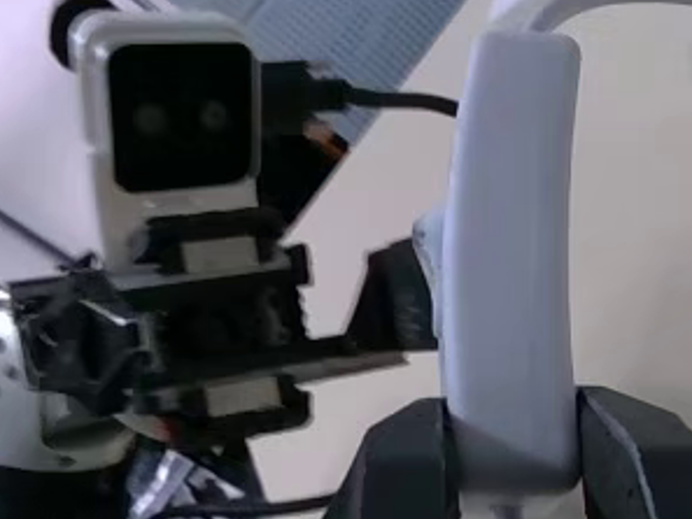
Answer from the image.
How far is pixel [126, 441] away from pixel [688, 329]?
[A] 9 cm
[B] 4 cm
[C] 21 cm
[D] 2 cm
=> C
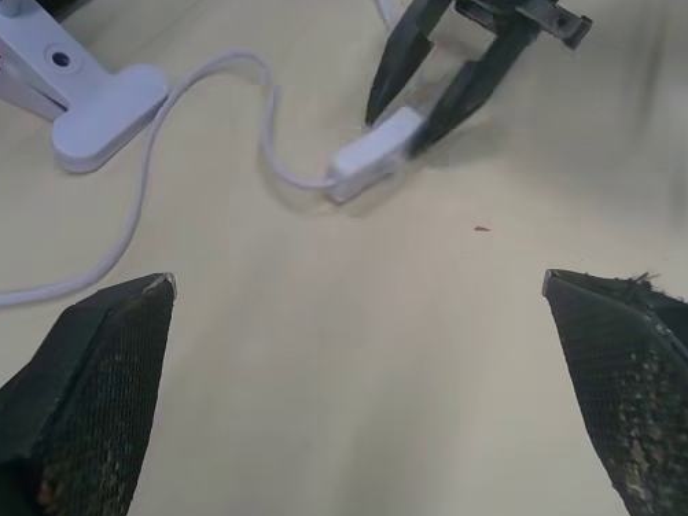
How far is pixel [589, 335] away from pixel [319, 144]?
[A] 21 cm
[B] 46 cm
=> A
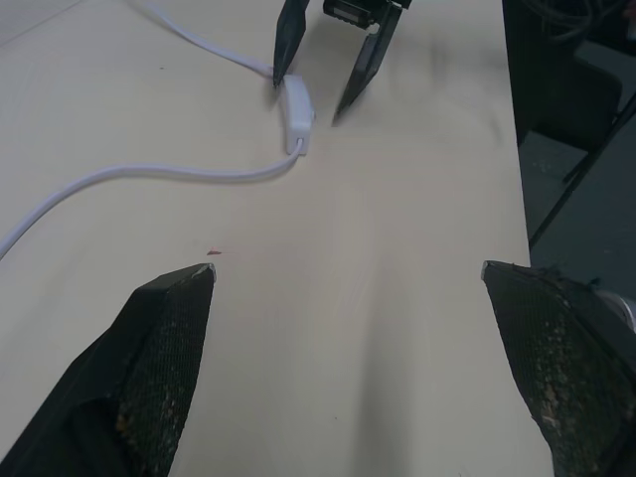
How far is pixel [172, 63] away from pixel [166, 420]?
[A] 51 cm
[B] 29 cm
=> B
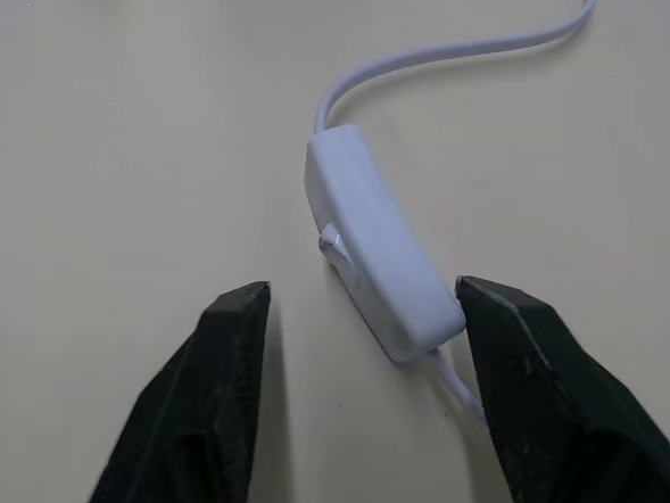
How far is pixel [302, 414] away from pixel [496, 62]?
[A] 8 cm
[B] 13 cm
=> B
